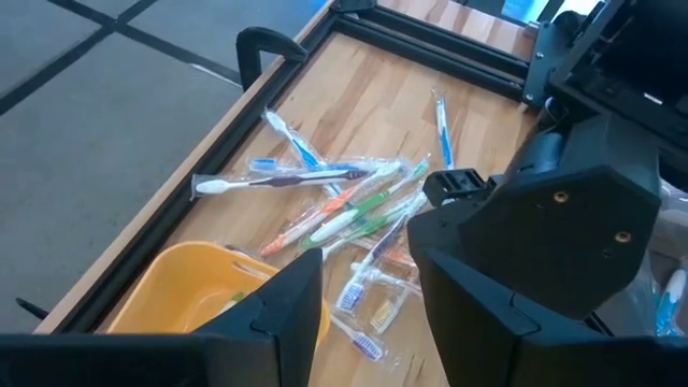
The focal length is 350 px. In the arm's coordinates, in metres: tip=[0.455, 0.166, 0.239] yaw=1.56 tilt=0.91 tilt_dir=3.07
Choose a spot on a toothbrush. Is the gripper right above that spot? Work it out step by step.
Toothbrush: at (376, 199)
Going straight down, the gripper lands at: (340, 361)
Error right in the picture ≈ 0.040 m
Error up in the picture ≈ 0.166 m
Picture right, in the arm's axes = (cos(yaw), sin(yaw)) = (cos(1.56), sin(1.56)) = (0.011, 1.000)
Picture up, in the arm's axes = (-sin(yaw), cos(yaw)) = (-1.000, 0.011)
Move = error right · picture right + error up · picture up = 0.040 · (0.011, 1.000) + 0.166 · (-1.000, 0.011) = (-0.166, 0.042) m
Goal = tip + move = (0.455, 0.166) + (-0.166, 0.042) = (0.289, 0.208) m
Distance to move = √((-0.166)² + 0.042²) = 0.171 m
Lined up (within 0.02 m)? 0.171 ≥ 0.02, so no
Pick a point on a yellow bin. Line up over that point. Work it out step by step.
Yellow bin: at (199, 273)
Going straight down, the gripper lands at: (340, 361)
Error right in the picture ≈ -0.127 m
Error up in the picture ≈ 0.065 m
Picture right, in the arm's axes = (cos(yaw), sin(yaw)) = (cos(1.56), sin(1.56)) = (0.011, 1.000)
Picture up, in the arm's axes = (-sin(yaw), cos(yaw)) = (-1.000, 0.011)
Move = error right · picture right + error up · picture up = -0.127 · (0.011, 1.000) + 0.065 · (-1.000, 0.011) = (-0.066, -0.126) m
Goal = tip + move = (0.455, 0.166) + (-0.066, -0.126) = (0.389, 0.040) m
Distance to move = √((-0.066)² + (-0.126)²) = 0.142 m
Lined up already (within 0.02 m)? 0.142 ≥ 0.02, so no
